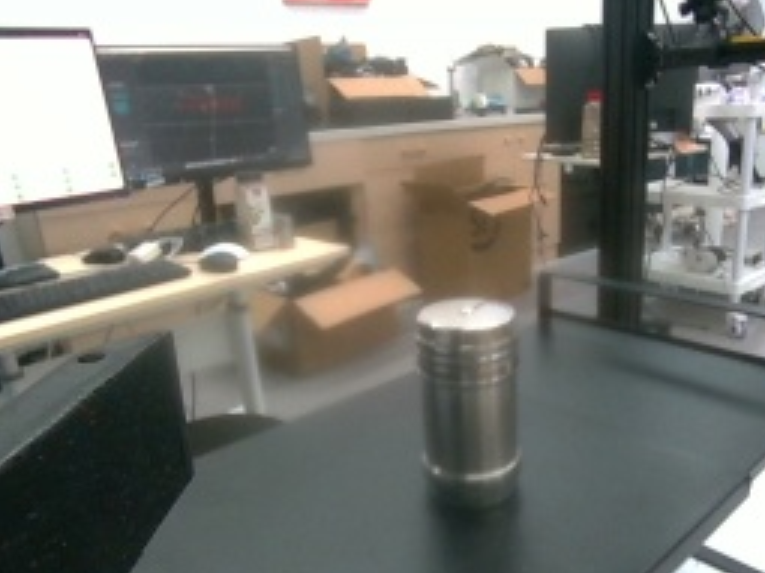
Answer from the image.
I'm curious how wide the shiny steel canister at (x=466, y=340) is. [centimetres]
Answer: About 3.6 cm across.
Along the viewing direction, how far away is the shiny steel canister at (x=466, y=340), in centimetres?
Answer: 24.5 cm, roughly.
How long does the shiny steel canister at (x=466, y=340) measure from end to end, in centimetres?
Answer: 8.4 cm or so.
